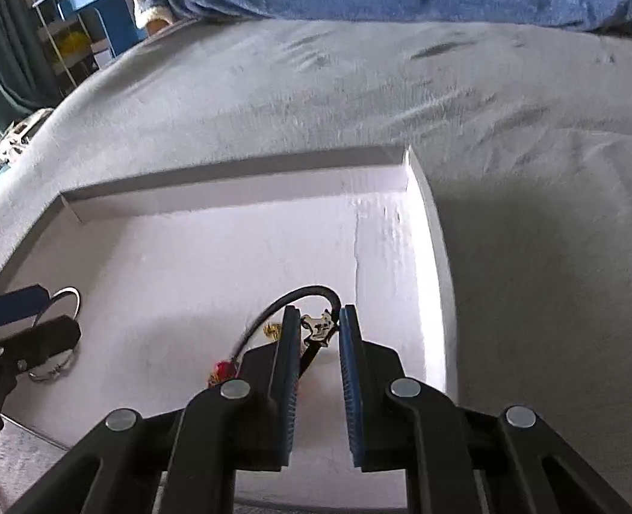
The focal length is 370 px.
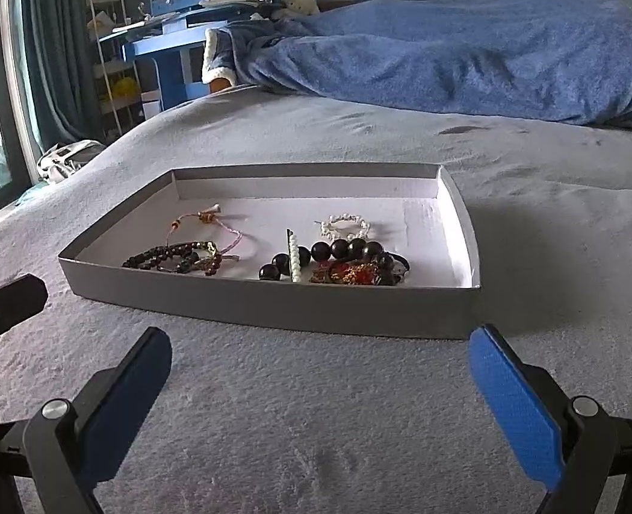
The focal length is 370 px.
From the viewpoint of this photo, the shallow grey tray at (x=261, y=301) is 20.4 cm away.
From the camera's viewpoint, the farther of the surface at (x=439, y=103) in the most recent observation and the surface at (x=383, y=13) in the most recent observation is the surface at (x=383, y=13) in the most recent observation.
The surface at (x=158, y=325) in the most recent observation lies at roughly 22.4 cm from the camera.
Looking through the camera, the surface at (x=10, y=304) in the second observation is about 11.5 cm away.
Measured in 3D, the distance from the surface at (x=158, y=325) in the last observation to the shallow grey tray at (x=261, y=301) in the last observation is 7.7 cm.
